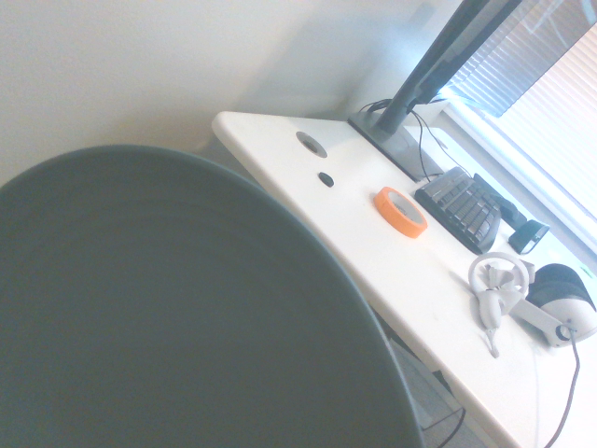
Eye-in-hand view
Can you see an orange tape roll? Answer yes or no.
yes
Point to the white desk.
[393, 243]
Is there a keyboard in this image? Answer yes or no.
yes
